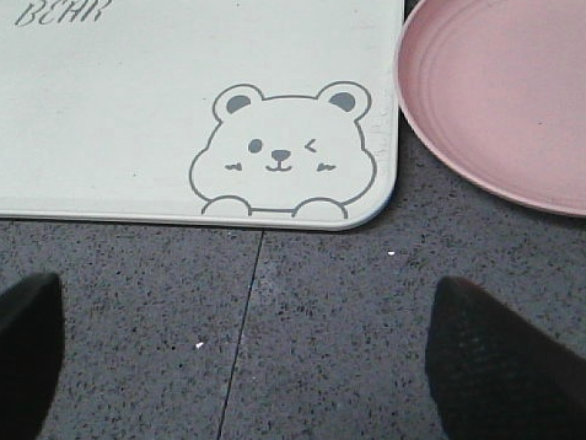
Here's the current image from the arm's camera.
Query: How far apart sideways are the gripper tips and the pink plate, and in what direction (centimeters)? A rough figure will do.
Result: 17 right
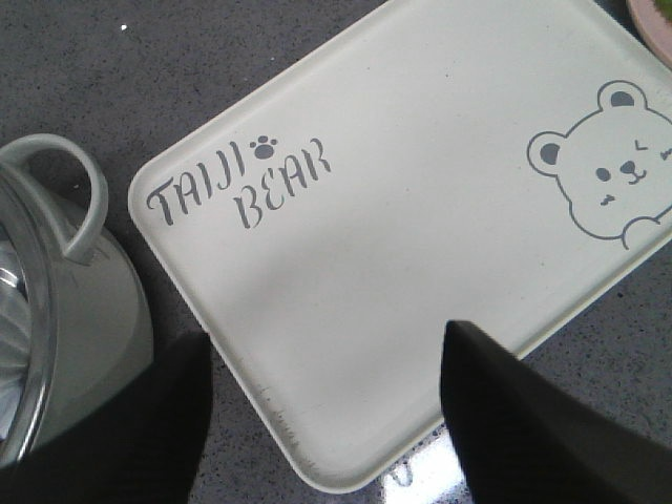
Query: How far apart sideways are the gripper tips and the tray at <458, 162>, and in what direction (centimeters)? A rough figure will do.
Result: 10 right
